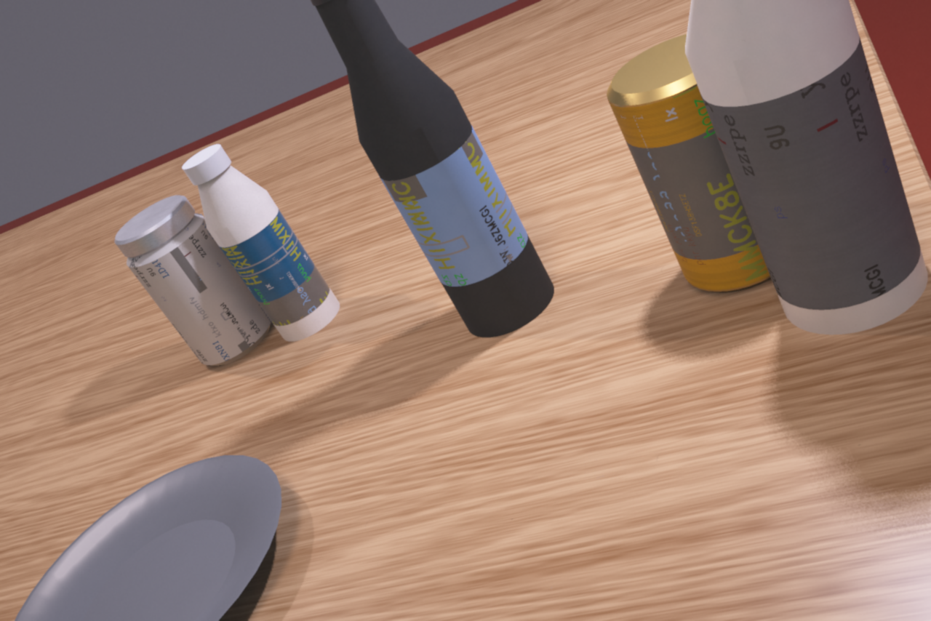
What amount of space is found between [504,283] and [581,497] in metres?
0.165

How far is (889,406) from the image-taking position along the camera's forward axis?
412mm

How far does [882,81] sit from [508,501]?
0.374 metres

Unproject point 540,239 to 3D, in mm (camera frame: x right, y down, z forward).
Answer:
(51, -48, 674)

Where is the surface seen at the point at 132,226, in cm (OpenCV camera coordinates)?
(-23.8, -6.0, 71.3)

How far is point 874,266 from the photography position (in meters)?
0.438

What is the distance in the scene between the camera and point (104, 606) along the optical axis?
0.553 m

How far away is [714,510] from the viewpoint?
0.410 m

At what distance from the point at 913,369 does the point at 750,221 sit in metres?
0.095

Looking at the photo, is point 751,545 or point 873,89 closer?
point 751,545

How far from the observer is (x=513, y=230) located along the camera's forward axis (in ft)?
1.895

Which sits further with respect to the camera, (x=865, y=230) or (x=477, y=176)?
(x=477, y=176)

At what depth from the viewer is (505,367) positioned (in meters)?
0.568

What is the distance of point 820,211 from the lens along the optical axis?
0.425 meters

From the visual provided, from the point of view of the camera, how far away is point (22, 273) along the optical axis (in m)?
1.244

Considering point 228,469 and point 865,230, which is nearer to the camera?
point 865,230

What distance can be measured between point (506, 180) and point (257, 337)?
226 millimetres

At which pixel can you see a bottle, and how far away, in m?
[261, 246], 0.684 m
